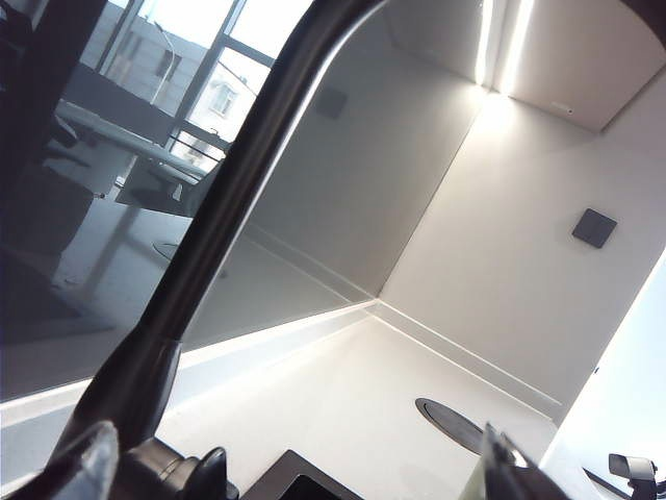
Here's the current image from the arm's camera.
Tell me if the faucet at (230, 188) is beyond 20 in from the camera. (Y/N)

N.

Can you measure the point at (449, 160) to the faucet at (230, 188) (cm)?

That's roughly 111.3 cm.

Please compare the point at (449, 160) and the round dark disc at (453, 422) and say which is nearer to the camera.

It looks like the round dark disc at (453, 422) is nearer.

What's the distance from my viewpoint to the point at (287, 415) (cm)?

Somewhere near 55.0 cm.

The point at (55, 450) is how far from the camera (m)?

Approximately 0.238 m.

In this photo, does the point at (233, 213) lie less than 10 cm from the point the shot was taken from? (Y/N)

N.

